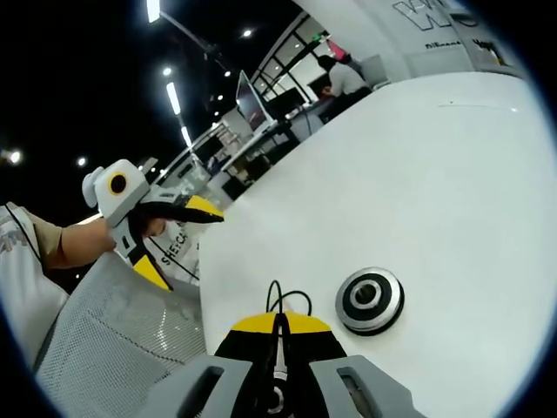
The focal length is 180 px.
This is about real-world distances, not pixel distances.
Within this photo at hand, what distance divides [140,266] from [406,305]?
221mm

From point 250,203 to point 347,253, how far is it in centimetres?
33.1

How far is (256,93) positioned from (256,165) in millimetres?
2842

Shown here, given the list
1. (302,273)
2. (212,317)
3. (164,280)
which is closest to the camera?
(164,280)

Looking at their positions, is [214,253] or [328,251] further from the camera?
[214,253]

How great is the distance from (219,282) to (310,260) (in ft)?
0.50

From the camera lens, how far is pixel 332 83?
1.47 meters

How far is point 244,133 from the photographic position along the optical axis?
4252 mm

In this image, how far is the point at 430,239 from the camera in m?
0.10

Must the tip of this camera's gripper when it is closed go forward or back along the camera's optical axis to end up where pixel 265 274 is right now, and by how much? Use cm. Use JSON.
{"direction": "forward", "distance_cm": 7.9}

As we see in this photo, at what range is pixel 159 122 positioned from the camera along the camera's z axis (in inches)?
101.36

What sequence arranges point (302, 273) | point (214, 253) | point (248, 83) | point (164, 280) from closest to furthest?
point (164, 280)
point (302, 273)
point (214, 253)
point (248, 83)

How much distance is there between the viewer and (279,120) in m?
0.60

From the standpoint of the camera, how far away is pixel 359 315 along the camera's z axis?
0.09m

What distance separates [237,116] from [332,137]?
4.81 meters

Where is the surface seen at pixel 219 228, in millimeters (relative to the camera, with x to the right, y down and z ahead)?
(-157, 18, 458)

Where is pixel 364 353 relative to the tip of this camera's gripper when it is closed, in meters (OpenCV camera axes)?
(0.047, 0.018, -0.043)

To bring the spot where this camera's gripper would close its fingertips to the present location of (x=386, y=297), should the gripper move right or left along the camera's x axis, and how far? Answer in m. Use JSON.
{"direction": "right", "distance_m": 0.056}

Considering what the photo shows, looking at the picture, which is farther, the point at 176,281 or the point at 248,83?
the point at 248,83

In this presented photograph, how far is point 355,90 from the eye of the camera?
4.684 feet

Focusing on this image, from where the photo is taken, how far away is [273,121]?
570 mm

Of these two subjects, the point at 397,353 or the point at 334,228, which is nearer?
the point at 397,353

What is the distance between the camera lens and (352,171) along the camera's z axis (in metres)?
0.25

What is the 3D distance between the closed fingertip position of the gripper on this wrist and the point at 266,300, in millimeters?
52

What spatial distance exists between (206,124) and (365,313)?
509.6 cm

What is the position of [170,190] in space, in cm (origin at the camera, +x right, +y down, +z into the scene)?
(-14.4, -4.1, 20.8)

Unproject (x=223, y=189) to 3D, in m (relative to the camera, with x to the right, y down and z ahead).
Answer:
(-1.088, -0.613, 3.350)
